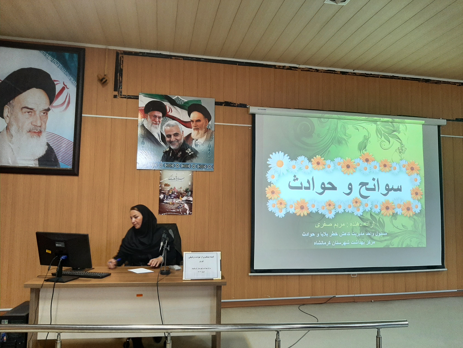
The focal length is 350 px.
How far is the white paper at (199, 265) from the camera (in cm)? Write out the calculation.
Edge pixels: (183, 265), (220, 265)
Physical span ≈ 30.4 cm
Apparent span = 220 − 183 = 37 px
Depth = focal length × physical span ÷ apparent span = 350 × 30.4 ÷ 37 = 287.6 cm
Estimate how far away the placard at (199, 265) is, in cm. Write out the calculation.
Edge pixels: (183, 265), (220, 265)
Physical span ≈ 30.6 cm
Apparent span = 220 − 183 = 37 px
Depth = focal length × physical span ÷ apparent span = 350 × 30.6 ÷ 37 = 289.5 cm
